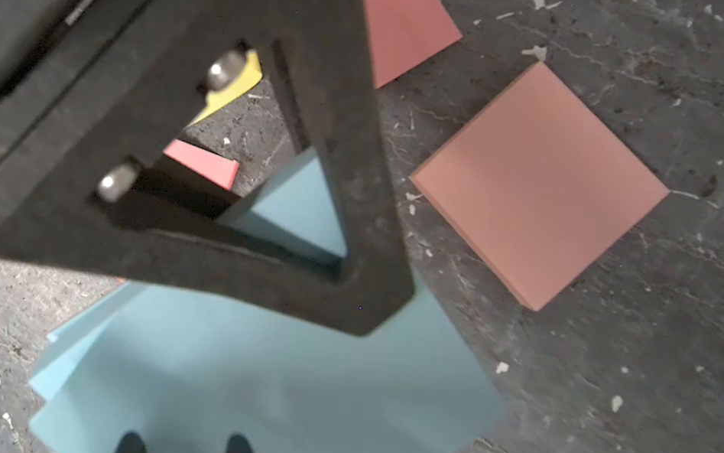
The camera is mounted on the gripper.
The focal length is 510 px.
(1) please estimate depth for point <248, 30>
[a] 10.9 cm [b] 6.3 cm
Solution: [b]
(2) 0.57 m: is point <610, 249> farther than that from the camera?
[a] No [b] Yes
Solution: [a]
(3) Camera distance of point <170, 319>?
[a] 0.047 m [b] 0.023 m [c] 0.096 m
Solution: [c]
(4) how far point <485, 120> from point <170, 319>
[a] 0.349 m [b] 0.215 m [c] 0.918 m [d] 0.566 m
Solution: [b]
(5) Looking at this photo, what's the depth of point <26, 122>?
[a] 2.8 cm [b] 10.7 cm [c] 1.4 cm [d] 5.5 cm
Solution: [d]
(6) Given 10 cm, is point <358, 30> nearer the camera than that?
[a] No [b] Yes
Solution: [b]
